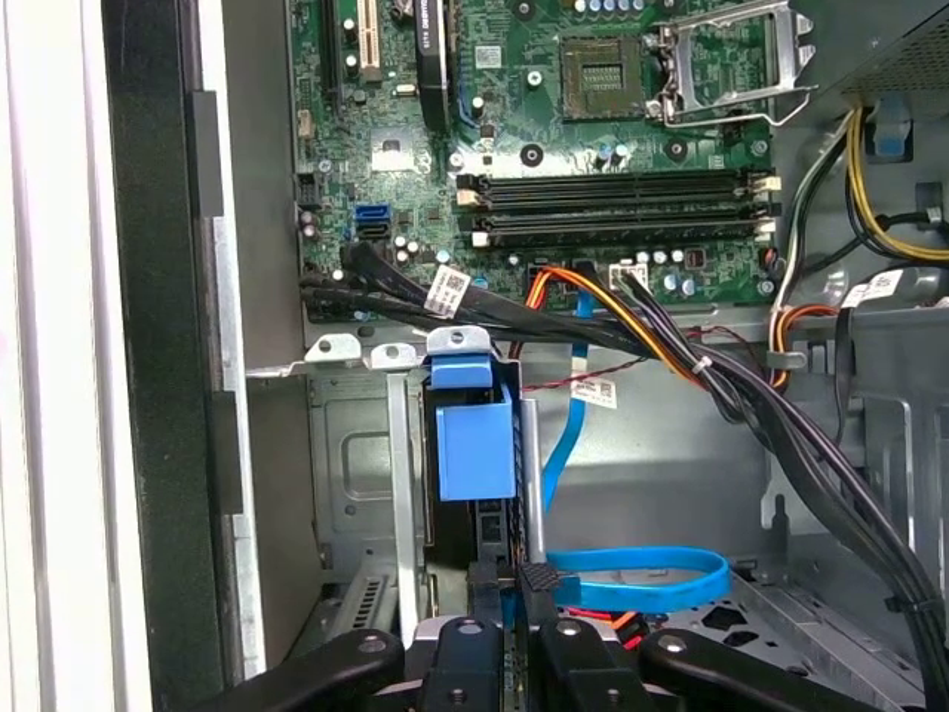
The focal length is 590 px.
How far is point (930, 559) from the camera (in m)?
0.210
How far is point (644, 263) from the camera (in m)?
0.297
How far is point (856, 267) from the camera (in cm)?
31.5
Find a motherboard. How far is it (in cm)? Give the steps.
Pixel: (482, 137)
Edge pixels: (295, 153), (770, 153)
Apparent size = 770 - 295 = 475 px
True size ≈ 24.6 cm
Depth = focal length · true size / apparent size = 590 · 24.6 / 475 = 30.6 cm
